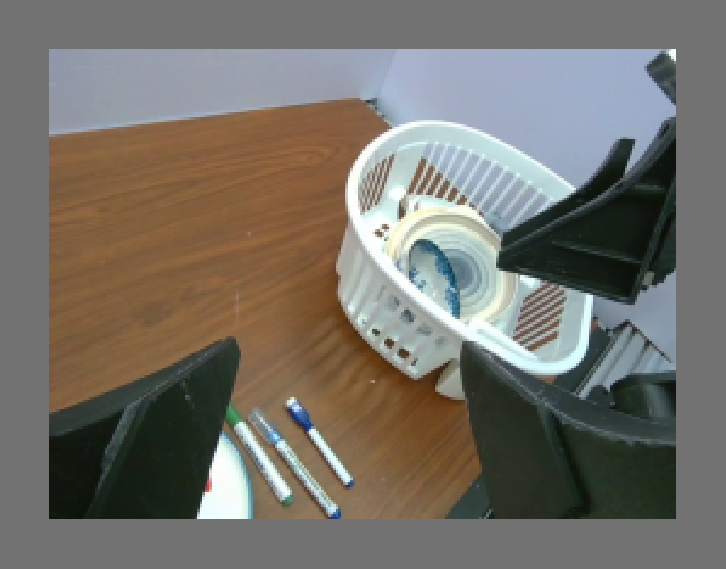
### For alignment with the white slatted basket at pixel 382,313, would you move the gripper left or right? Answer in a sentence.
The side of the gripper that the white slatted basket at pixel 382,313 is on is the right.

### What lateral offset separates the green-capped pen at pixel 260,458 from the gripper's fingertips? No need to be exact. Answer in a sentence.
The lateral offset of the green-capped pen at pixel 260,458 from the gripper fingertips is 10 centimeters to the left.

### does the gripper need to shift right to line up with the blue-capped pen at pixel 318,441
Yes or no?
No

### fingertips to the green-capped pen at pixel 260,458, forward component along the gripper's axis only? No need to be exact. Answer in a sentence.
Along where the gripper points, the separation between its tips and the green-capped pen at pixel 260,458 is 4 centimeters.

